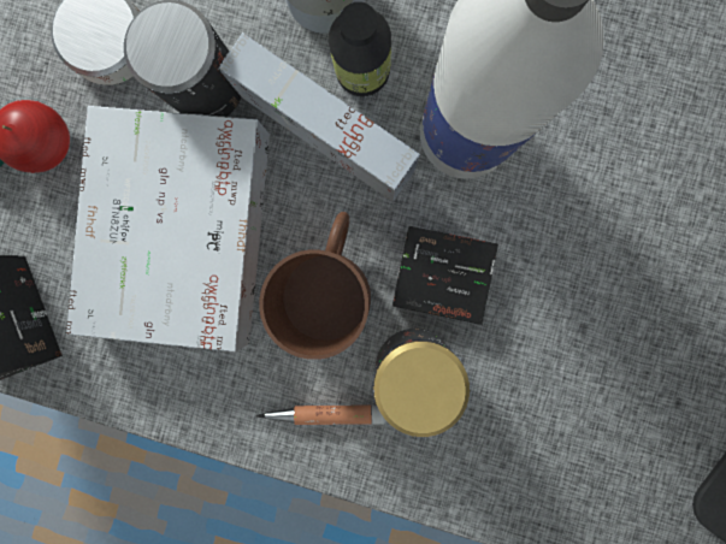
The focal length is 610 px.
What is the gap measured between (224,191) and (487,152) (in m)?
0.23

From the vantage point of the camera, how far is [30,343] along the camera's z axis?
54.6cm

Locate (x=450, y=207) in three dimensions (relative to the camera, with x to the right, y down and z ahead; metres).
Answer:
(0.083, -0.061, 0.576)

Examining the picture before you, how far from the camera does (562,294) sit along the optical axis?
0.57 metres

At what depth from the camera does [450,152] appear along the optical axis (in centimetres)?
48.5

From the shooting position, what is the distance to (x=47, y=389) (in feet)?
1.94

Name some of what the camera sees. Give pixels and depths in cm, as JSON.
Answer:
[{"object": "box", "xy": [444, 275], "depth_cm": 55.0}, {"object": "bottle", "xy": [360, 49], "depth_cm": 48.1}]

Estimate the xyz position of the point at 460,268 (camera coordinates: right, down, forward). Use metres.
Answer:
(0.088, -0.003, 0.550)

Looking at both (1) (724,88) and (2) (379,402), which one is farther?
(1) (724,88)

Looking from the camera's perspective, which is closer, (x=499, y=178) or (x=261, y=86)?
(x=261, y=86)

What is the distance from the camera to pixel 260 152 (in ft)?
1.80

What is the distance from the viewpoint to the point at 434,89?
423mm

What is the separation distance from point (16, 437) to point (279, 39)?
104.7cm

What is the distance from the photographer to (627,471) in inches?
22.56

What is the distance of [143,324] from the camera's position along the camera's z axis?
0.53m

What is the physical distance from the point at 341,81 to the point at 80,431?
0.98 meters

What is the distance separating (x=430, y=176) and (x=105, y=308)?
319mm
